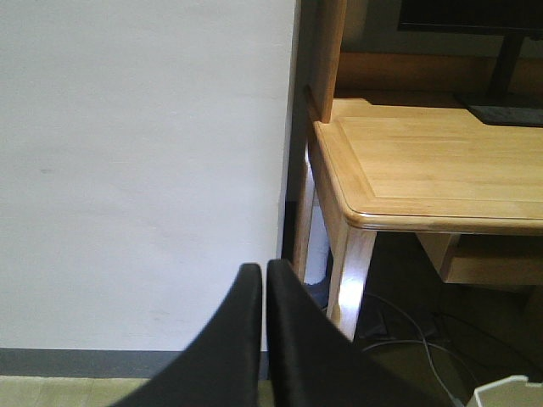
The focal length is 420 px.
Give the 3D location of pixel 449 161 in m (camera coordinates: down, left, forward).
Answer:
(-0.037, -0.286, 0.654)

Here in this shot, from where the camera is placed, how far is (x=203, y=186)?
0.83 metres

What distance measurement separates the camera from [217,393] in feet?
0.20

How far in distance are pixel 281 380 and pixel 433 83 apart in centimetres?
99.0

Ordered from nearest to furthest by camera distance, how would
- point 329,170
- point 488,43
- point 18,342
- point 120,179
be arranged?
point 329,170 < point 120,179 < point 488,43 < point 18,342

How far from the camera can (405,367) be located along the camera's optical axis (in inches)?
47.32

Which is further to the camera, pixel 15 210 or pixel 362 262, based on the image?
pixel 15 210

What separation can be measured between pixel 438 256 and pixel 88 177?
2.065ft

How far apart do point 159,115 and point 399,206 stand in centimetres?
44.4

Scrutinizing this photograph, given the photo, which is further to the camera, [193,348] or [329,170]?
[329,170]

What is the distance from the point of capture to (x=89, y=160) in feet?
2.60

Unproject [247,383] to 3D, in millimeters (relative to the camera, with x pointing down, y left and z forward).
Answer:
(30, 2, 64)

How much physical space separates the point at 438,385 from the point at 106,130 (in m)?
1.07

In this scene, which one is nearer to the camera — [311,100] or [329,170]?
[329,170]

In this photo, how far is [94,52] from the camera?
2.281ft

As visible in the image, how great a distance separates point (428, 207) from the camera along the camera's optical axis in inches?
21.18

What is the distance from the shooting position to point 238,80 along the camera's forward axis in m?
0.72

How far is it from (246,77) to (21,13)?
0.36 metres

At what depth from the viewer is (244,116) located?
0.75 metres

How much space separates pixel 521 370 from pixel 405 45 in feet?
3.15

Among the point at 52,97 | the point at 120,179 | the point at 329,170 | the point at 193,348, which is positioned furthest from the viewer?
the point at 120,179

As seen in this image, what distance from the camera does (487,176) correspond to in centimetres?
61.4

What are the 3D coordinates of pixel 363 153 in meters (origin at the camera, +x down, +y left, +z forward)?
(-0.050, -0.158, 0.663)
